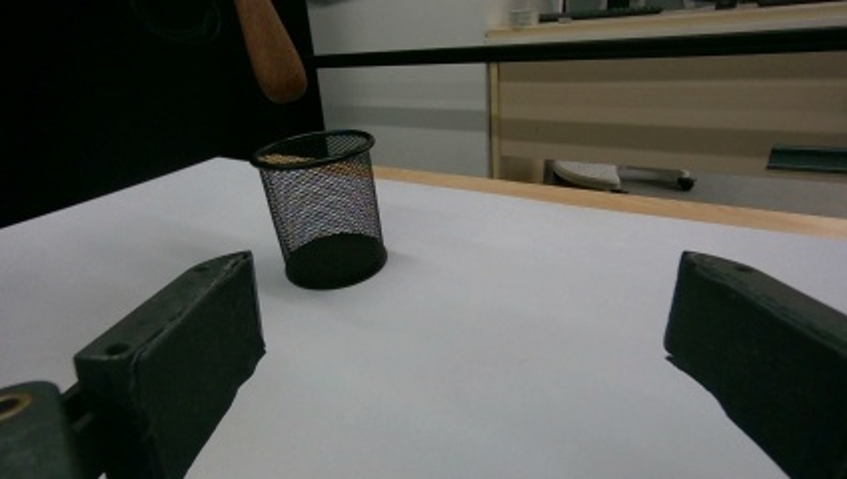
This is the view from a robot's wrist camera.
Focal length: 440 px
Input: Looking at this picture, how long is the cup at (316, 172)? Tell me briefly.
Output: 12.8 cm end to end.
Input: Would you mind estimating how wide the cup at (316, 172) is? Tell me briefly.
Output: Approximately 7.7 cm.
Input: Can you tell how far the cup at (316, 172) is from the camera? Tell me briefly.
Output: Roughly 28.7 cm.
